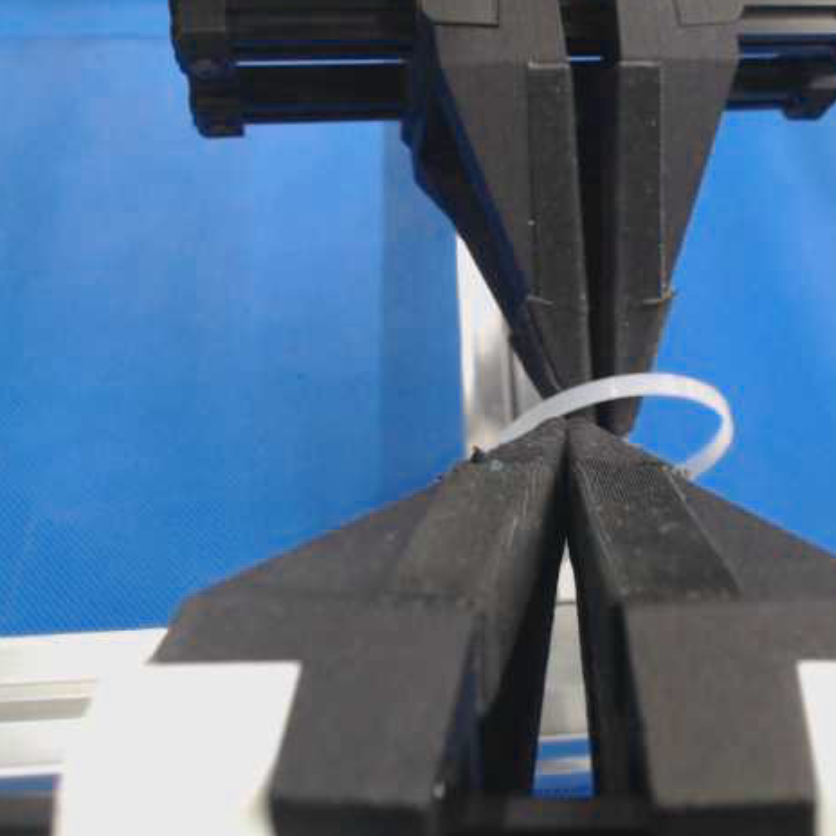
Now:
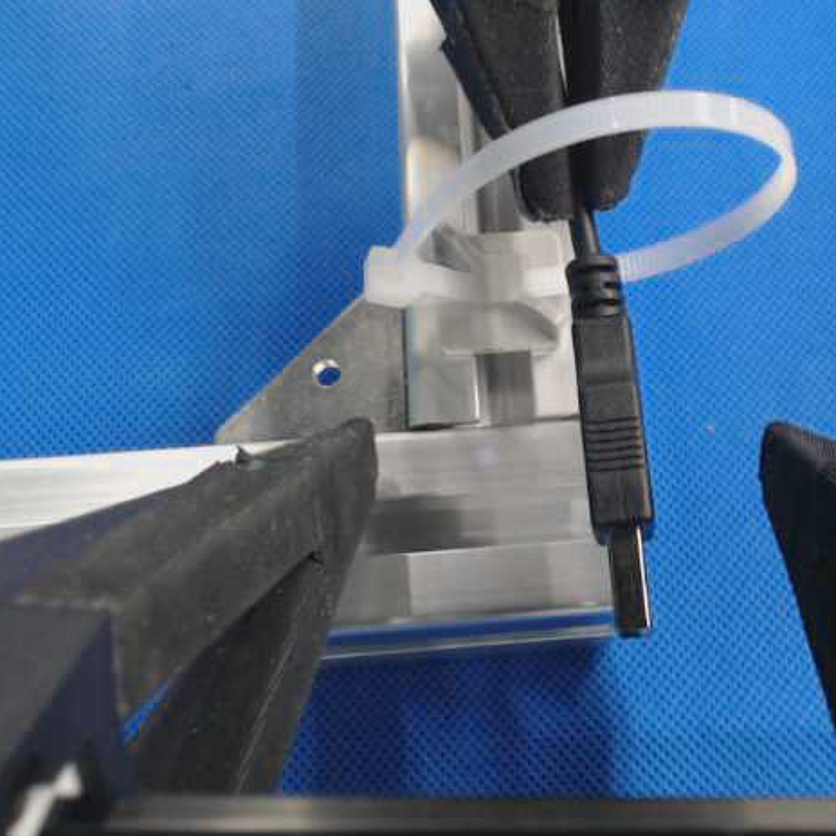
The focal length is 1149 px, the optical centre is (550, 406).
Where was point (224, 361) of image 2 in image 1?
hidden
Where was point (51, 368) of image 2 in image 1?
[198, 572]
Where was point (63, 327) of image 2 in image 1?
[208, 543]
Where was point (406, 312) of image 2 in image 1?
hidden
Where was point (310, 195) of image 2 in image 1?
[391, 453]
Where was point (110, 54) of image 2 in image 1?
[247, 354]
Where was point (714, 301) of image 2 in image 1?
hidden
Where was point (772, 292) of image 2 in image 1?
hidden
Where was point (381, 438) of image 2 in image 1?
hidden
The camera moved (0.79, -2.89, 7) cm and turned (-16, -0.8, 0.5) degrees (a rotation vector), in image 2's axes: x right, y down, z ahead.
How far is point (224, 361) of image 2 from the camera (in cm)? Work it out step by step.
In image 1: hidden, so can't triangulate
Estimated depth ≈ 19.8 cm
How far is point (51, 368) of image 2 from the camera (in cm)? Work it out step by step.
In image 1: (198, 572)
Lens distortion: small
With the camera's turn undone = (198, 572) rotated by (16, 0.8, -0.5) degrees = (216, 252)
Disparity in x = 216 - 51 = 165 px
Pixels from centre = 216 - 550 = -334 px
Depth = (focal length × move right - pixels from centre × move ahead) / disparity = (1149 × 0.79 - (-334) × 7) / 165 = (907.71 - (-2338)) / 165 = 3245.71 / 165 = 19.7 cm
